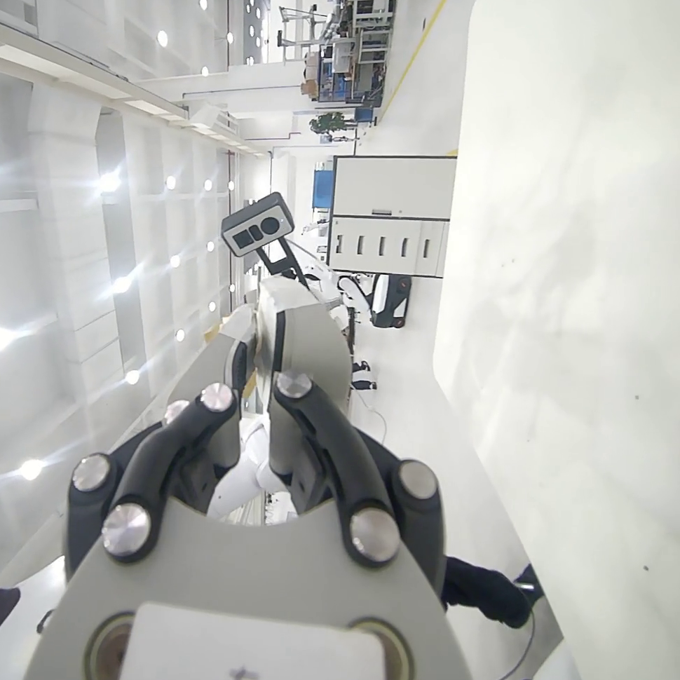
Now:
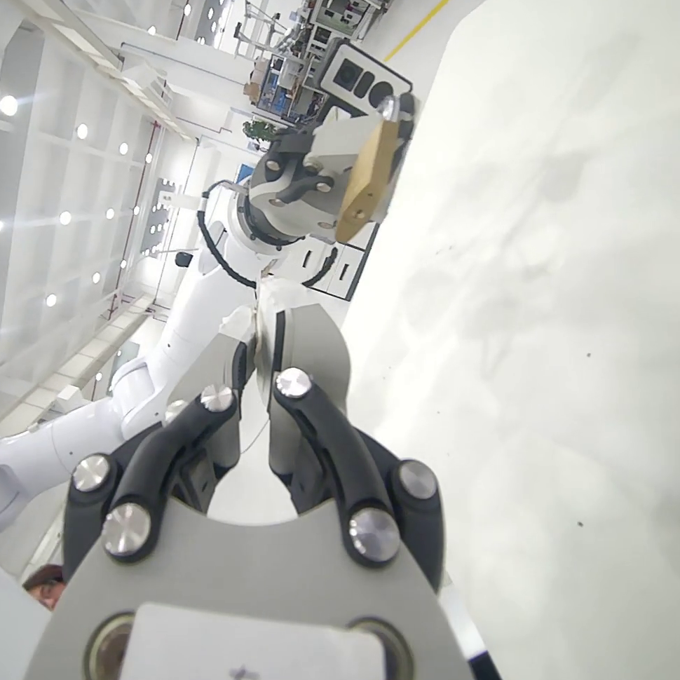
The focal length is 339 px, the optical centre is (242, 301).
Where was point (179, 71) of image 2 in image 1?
[237, 98]
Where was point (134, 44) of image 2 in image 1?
[193, 91]
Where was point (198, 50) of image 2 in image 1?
[249, 72]
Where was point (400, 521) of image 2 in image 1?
on the gripper
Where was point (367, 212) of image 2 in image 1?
moved
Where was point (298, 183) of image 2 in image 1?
hidden
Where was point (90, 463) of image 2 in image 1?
on the gripper
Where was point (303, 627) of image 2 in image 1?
on the gripper
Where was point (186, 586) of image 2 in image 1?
on the gripper
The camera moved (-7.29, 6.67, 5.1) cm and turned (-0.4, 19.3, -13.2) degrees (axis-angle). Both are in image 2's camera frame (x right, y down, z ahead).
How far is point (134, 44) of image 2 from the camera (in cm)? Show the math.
Same point in image 1: (193, 91)
Lens distortion: too large to triangulate
Depth ≈ 440.9 cm
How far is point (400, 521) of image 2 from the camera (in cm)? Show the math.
Same point in image 1: it moves with the camera, so can't triangulate
Depth ≈ 6.6 cm
